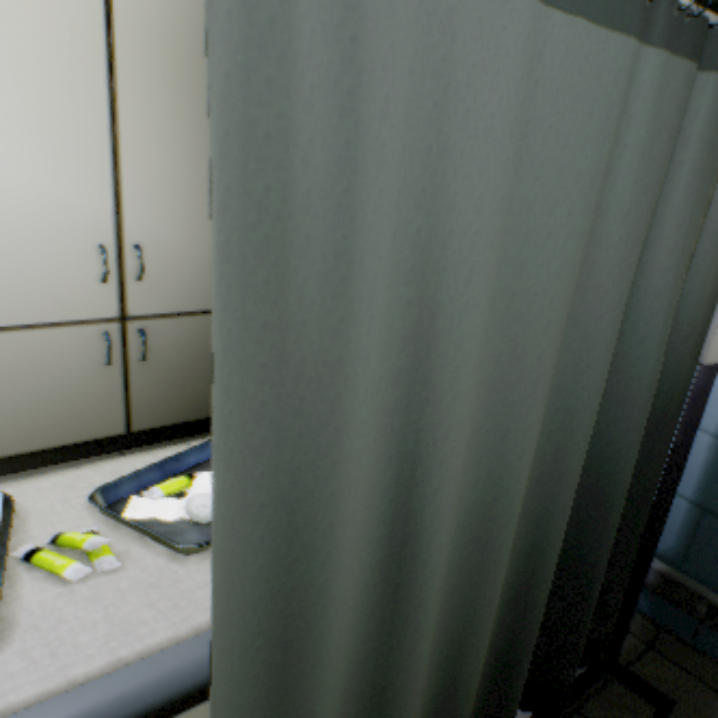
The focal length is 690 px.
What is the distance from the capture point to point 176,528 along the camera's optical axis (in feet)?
5.15

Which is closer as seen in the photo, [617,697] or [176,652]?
[176,652]

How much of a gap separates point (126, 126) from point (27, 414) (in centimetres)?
119

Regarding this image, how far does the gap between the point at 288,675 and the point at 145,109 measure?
8.03ft

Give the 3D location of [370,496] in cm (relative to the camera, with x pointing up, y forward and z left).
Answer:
(-21, 103, -2)

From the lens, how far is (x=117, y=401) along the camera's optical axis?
3219mm

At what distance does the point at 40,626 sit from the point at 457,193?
103 centimetres

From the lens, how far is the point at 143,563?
146 cm

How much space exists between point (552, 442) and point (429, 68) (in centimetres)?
77

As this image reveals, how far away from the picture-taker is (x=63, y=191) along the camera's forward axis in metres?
2.84

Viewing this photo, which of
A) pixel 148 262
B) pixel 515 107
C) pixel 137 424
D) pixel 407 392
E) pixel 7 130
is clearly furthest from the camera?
pixel 137 424

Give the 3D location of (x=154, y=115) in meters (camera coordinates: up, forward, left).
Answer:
(0.90, 2.94, 0.74)

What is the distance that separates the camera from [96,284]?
9.88ft

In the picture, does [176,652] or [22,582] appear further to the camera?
[22,582]

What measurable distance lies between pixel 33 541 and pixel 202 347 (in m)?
1.93

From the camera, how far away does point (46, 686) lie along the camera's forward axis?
114cm

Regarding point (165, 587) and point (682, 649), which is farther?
point (682, 649)

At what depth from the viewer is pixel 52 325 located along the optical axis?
2.96 m

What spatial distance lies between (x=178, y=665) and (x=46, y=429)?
209 centimetres

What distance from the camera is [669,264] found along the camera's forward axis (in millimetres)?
1352

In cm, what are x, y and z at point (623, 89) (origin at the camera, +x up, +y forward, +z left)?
(41, 107, -41)

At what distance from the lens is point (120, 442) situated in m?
3.34

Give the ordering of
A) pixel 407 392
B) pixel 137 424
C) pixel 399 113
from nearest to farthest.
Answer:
pixel 399 113 → pixel 407 392 → pixel 137 424
